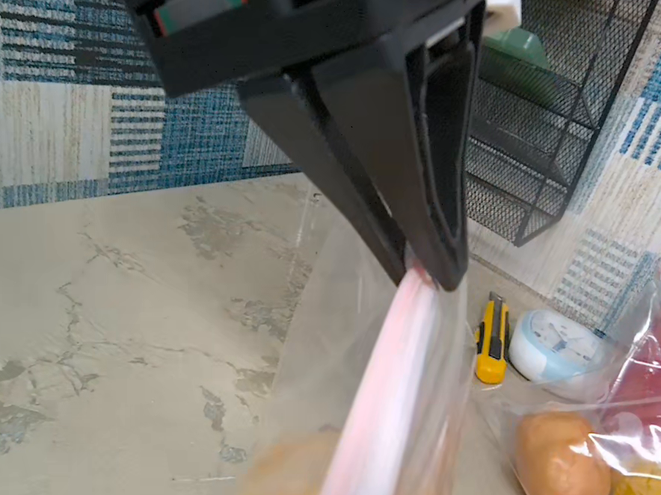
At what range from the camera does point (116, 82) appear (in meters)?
0.611

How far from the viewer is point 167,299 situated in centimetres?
46.5

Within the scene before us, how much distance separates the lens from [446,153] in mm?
152

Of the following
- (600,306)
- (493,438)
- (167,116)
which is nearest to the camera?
(493,438)

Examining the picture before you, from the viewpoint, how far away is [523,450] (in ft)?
1.193

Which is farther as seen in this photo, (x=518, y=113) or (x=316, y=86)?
(x=518, y=113)

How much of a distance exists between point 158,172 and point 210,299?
292 mm

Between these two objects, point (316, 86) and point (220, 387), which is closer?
point (316, 86)

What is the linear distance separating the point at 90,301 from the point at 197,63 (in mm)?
368

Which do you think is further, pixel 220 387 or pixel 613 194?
pixel 613 194

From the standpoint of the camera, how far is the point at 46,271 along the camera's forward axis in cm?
45.5

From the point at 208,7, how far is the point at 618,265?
0.633m

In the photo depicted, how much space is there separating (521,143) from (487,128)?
2.11 inches

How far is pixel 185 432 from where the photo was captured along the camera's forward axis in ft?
1.133

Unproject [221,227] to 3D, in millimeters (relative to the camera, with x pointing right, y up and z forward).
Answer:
(-127, 21, 601)

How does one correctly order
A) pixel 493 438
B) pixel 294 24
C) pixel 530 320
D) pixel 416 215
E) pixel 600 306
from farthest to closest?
pixel 600 306 > pixel 530 320 > pixel 493 438 > pixel 416 215 > pixel 294 24

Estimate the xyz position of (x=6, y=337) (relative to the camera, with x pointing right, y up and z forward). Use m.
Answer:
(-0.240, -0.063, 0.380)

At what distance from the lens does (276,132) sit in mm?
127

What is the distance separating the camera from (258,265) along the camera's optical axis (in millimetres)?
550

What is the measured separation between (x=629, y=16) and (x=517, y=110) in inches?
6.10

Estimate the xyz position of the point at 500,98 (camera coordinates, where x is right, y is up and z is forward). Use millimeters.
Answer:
(229, 185, 677)

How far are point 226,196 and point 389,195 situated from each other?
1.870 feet

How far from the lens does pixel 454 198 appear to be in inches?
6.04
